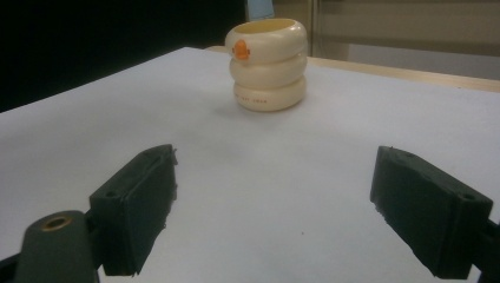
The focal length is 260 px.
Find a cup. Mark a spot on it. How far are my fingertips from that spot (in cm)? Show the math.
Where the fingertips would meet: at (269, 156), depth ≈ 11.2 cm
Cup: at (269, 65), depth ≈ 30.3 cm
Forward = object depth - fingertip depth = 30.3 - 11.2 = 19.1 cm
Right of the fingertips ≈ 1.5 cm
Down from the fingertips ≈ -9.6 cm
Total distance = √(forward² + right² + down²) = √(19.1² + 1.5² + (-9.6)²) = 21.4 cm
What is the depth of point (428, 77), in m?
0.420
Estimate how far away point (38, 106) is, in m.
0.459
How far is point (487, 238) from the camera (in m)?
0.060
